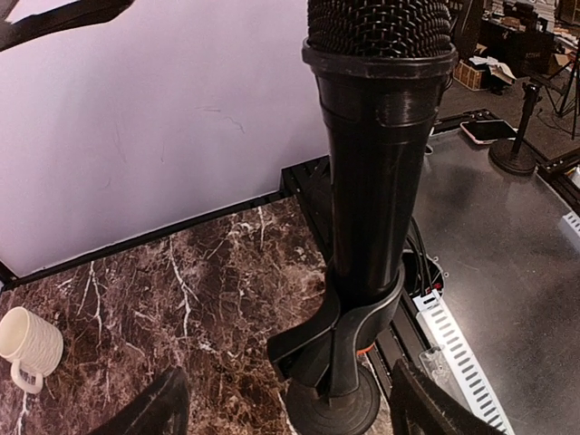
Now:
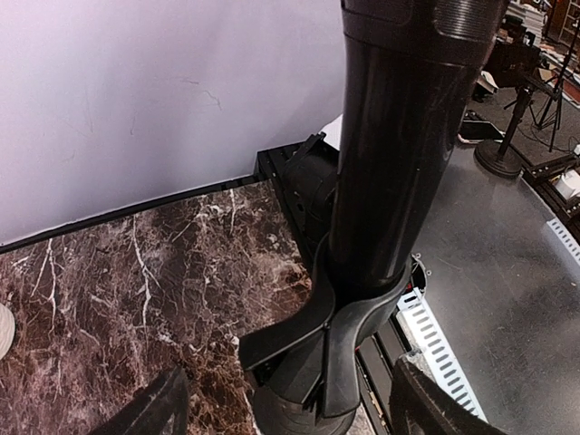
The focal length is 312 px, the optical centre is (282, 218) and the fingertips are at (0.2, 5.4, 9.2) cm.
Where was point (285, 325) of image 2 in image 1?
[301, 328]
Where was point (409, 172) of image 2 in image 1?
[382, 214]
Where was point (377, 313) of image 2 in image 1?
[375, 315]
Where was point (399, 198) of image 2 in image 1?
[379, 231]
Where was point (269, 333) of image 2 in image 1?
[288, 334]
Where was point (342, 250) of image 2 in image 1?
[342, 269]
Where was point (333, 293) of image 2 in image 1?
[339, 301]
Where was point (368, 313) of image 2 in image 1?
[367, 316]
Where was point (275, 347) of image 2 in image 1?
[293, 345]
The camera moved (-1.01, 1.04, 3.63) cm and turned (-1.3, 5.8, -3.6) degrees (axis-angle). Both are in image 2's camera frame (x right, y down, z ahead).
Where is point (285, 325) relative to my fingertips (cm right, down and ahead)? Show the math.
Same point in image 1: (301, 328)
Lens distortion: small
Without the rotation = (301, 328) rotated by (1.3, -5.8, 3.6) degrees = (263, 320)
Parallax in x = 263 - 285 = -22 px
Pixels from centre = 263 - 282 = -19 px
Depth = (focal length × move right - pixels from centre × move ahead) / parallax = (312 × (-1.01) - (-19) × 3.63) / (-22) = (-315.12 - (-68.97)) / (-22) = -246.15 / (-22) = 11.2 cm
Right of the camera ≈ 0.1 cm
Down from the camera ≈ 4.0 cm
From the fingertips = (right, down, depth) - fingertips = (0.1, 4.0, 11.2) - (0.2, 5.4, 9.2) = (-0.1, -1.4, 2.0) cm
Between the fingers? no
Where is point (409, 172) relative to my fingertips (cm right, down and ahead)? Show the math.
Same point in image 1: (382, 214)
Lens distortion: small
Without the rotation = (382, 214) rotated by (1.3, -5.8, 3.6) degrees = (348, 212)
Parallax in x = 348 - 409 = -61 px
Pixels from centre = 348 - 282 = 66 px
Depth = (focal length × move right - pixels from centre × move ahead) / parallax = (312 × (-1.01) - 66 × 3.63) / (-61) = (-315.12 - 239.58) / (-61) = -554.7 / (-61) = 9.1 cm
Right of the camera ≈ 4.0 cm
Down from the camera ≈ -1.4 cm
From the fingertips = (right, down, depth) - fingertips = (4.0, -1.4, 9.1) - (0.2, 5.4, 9.2) = (3.8, -6.8, -0.1) cm
Between the fingers? no
